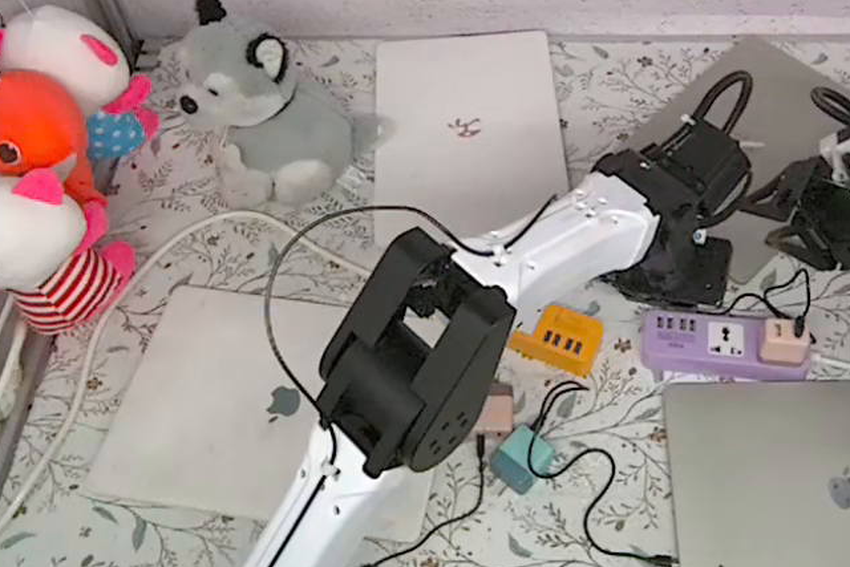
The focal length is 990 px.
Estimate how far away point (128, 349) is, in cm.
97.2
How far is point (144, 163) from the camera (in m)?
1.125
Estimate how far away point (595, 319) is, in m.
0.989
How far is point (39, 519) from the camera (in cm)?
86.4
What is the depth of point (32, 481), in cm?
86.5
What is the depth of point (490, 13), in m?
1.254
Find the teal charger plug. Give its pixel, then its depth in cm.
(525, 458), 86.6 cm
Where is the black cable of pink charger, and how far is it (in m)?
(481, 446), 0.901 m
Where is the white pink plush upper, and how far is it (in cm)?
(65, 47), 95.6 cm
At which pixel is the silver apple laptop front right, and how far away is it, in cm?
(798, 502), 86.5 cm
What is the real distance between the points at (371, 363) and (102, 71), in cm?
52.5
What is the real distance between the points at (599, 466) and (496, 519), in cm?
10.3
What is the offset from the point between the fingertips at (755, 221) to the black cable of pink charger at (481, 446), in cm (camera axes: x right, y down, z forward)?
-27.6, 19.5, -13.1
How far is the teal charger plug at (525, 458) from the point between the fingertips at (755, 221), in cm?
34.7
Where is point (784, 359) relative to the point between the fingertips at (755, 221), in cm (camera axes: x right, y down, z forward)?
0.5, 12.0, -10.8
